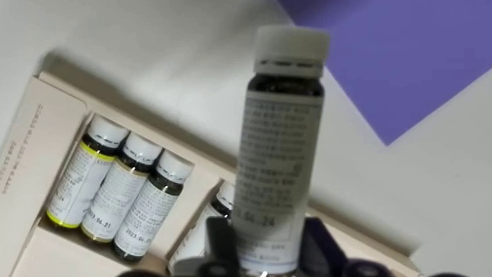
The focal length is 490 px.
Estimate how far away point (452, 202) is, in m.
0.347
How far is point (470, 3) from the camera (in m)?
0.295
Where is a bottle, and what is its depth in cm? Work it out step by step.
Location: (163, 187)
Endpoints: (135, 199), (166, 216)
Size in the image = √((166 − 135)² + (216 − 199)²) = 35 px
True size ≈ 2.2 cm
Distance = focal length × true size ÷ size in the image = 490 × 2.2 ÷ 35 = 30.8 cm
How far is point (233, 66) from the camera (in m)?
0.305
